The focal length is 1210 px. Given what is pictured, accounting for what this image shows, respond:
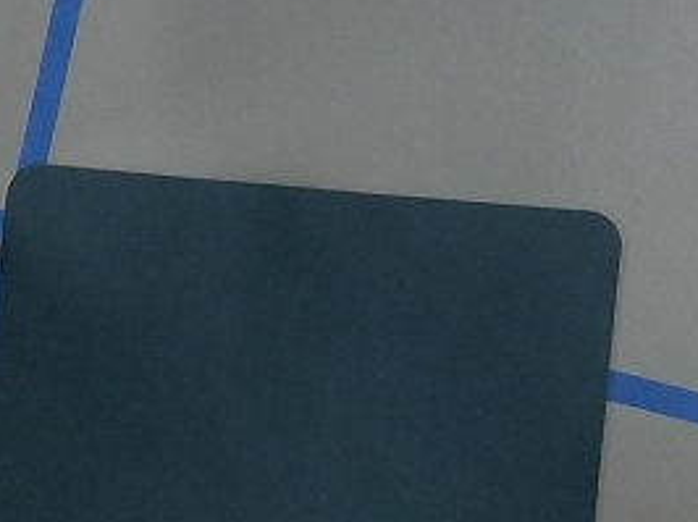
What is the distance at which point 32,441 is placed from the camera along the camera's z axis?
16.74 inches

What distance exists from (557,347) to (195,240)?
12.7 cm

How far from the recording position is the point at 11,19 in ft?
1.43

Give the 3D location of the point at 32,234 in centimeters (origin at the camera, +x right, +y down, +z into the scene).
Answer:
(-10.8, -0.9, 42.9)

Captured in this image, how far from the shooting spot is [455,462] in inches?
15.47

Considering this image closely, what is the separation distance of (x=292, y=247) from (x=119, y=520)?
0.11 metres

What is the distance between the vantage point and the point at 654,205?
383mm

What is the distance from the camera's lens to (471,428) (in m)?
0.39

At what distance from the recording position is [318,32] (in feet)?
1.35

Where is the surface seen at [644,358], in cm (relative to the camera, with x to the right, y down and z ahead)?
(9.5, 3.1, 38.1)

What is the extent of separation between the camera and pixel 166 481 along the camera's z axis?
41.4cm

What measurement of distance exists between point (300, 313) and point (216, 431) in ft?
0.16

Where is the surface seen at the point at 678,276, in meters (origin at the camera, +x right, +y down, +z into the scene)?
(0.105, 0.005, 0.380)

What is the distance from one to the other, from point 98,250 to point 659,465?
7.95 inches

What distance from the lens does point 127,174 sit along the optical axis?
1.387 feet

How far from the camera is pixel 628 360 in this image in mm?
383

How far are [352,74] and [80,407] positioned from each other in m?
0.15
